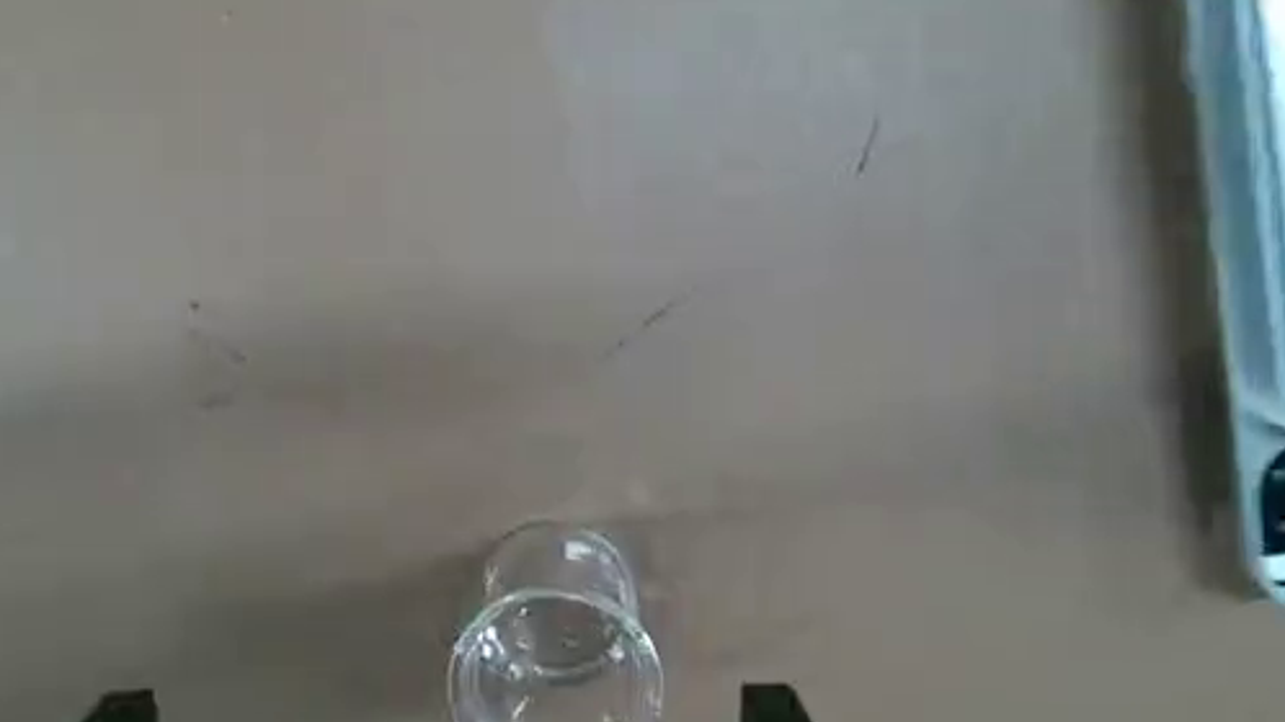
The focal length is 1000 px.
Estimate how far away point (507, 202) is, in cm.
27.8
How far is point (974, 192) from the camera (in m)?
0.27
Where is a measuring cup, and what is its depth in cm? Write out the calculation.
Location: (558, 653)
Edge pixels: (450, 657), (659, 657)
Apparent span = 659 − 450 = 209 px
True span ≈ 6.0 cm
Distance = focal length × true span ÷ apparent span = 1000 × 6.0 ÷ 209 = 28.7 cm
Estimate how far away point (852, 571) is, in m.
0.29
